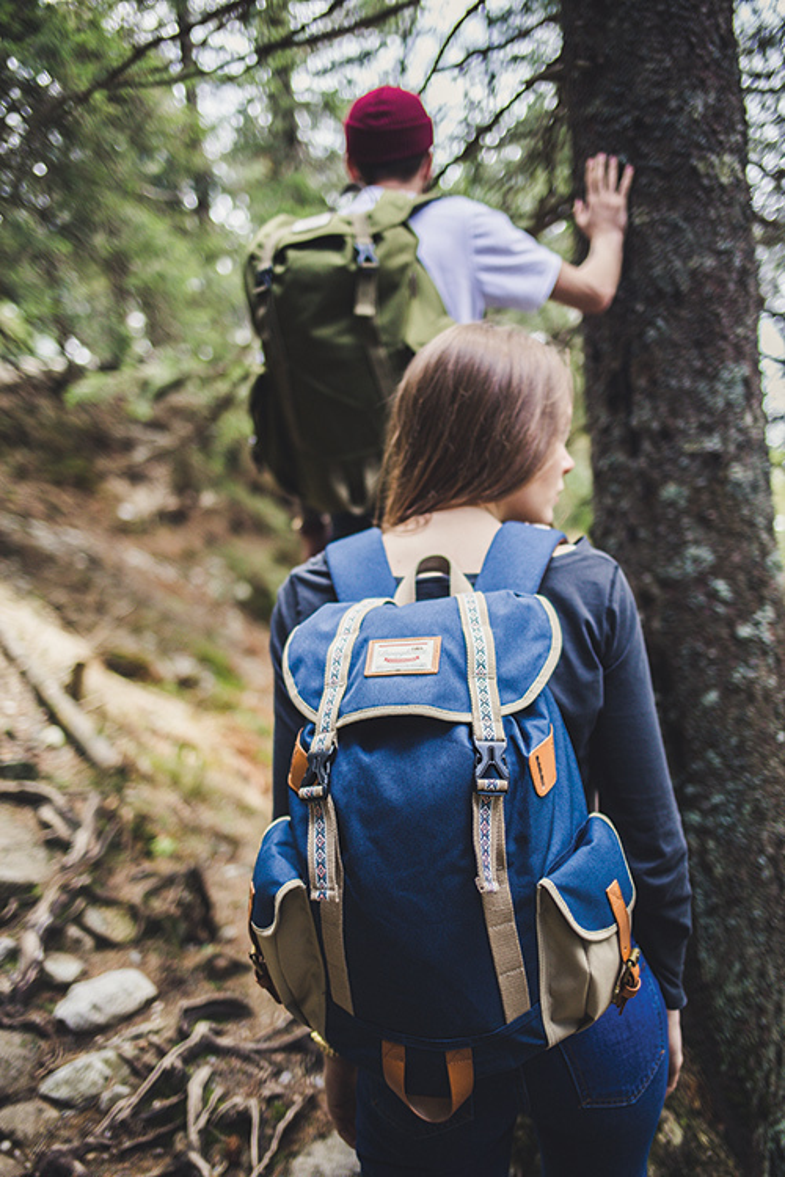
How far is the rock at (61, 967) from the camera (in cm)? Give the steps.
Edges: (41, 968), (85, 968)
Real size ≈ 16.4 cm
Size in the image = 85 - 41 = 44 px
Focal length ≈ 650 px
Depth = focal length · real size / size in the image = 650 · 16.4 / 44 = 242.3 cm
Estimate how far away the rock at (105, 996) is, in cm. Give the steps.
Edges: (55, 1019), (153, 983)
Real size ≈ 37.8 cm
Size in the image = √((153 - 55)² + (1019 - 983)²) = 104 px
Depth = focal length · real size / size in the image = 650 · 37.8 / 104 = 236.2 cm
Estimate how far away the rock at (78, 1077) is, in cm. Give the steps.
Edges: (44, 1097), (123, 1061)
Real size ≈ 27.7 cm
Size in the image = √((123 - 44)² + (1097 - 1061)²) = 87 px
Depth = focal length · real size / size in the image = 650 · 27.7 / 87 = 207.0 cm
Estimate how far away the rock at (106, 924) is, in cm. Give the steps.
Edges: (81, 923), (137, 923)
Real size ≈ 23.3 cm
Size in the image = 137 - 81 = 56 px
Depth = focal length · real size / size in the image = 650 · 23.3 / 56 = 270.4 cm
